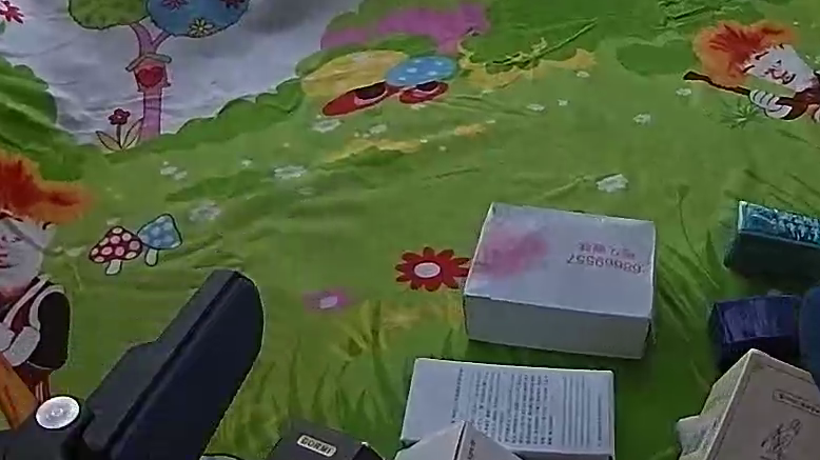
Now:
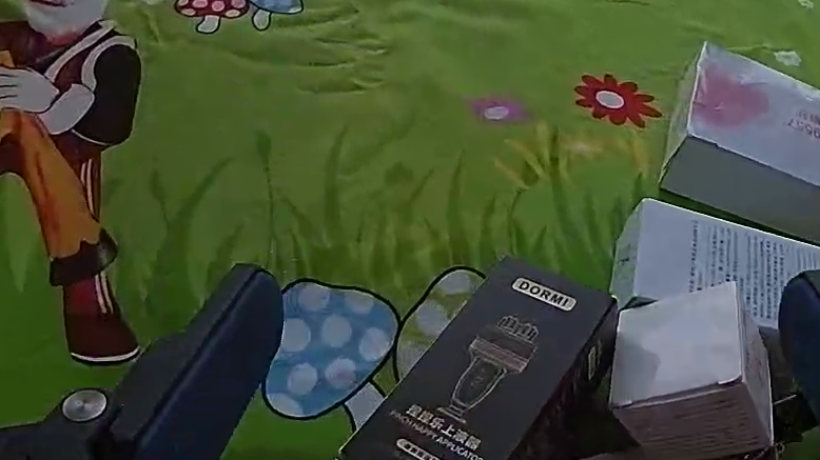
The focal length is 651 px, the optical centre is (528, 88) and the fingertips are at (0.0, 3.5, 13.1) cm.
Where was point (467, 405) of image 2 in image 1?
out of view
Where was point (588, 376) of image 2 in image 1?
out of view
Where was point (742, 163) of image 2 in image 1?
[519, 308]
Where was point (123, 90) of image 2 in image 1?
[59, 326]
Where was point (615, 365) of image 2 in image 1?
out of view
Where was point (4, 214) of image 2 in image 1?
out of view
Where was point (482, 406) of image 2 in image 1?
out of view
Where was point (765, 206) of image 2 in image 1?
[559, 338]
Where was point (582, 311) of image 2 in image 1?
[339, 455]
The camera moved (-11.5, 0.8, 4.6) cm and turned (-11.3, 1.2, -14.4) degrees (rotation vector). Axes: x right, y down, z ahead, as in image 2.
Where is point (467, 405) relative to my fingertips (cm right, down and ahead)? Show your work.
Same point in image 1: out of view, so can't triangulate
Depth ≈ 15.2 cm
Right of the camera ≈ -1.6 cm
Down from the camera ≈ 8.1 cm
Offset = (right, down, depth) - fingertips = (-1.6, 8.1, 15.2) - (0.0, 3.5, 13.1) = (-1.6, 4.6, 2.1) cm
Is that point where the fingertips would close? no
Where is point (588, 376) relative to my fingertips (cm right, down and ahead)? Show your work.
Same point in image 1: out of view, so can't triangulate
Depth ≈ 17.4 cm
Right of the camera ≈ 1.7 cm
Down from the camera ≈ 8.3 cm
Offset = (right, down, depth) - fingertips = (1.7, 8.3, 17.4) - (0.0, 3.5, 13.1) = (1.7, 4.8, 4.3) cm
Is that point where the fingertips would close? no
